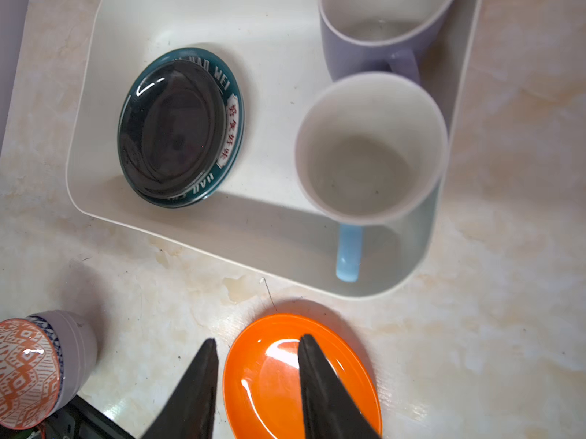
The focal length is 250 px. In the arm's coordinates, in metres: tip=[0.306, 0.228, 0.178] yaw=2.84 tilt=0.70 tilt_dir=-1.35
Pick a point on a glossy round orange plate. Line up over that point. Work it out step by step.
Glossy round orange plate: at (260, 372)
Where the gripper would land: (319, 282)
Gap right in the image ≈ -0.065 m
Gap up in the image ≈ -0.094 m
Image right, in the arm's axes = (cos(yaw), sin(yaw)) = (cos(2.84), sin(2.84)) = (-0.955, 0.297)
Image up, in the arm's axes = (-sin(yaw), cos(yaw)) = (-0.297, -0.955)
Move = gap right * image right + gap up * image up = -0.065 * (-0.955, 0.297) + (-0.094) * (-0.297, -0.955) = (0.090, 0.070) m
Goal = tip + move = (0.306, 0.228) + (0.090, 0.070) = (0.396, 0.298) m
Length of the move = sqrt(0.090^2 + 0.070^2) = 0.114 m
Lined up before the move (within 0.02 m)? 0.114 >= 0.02, so no
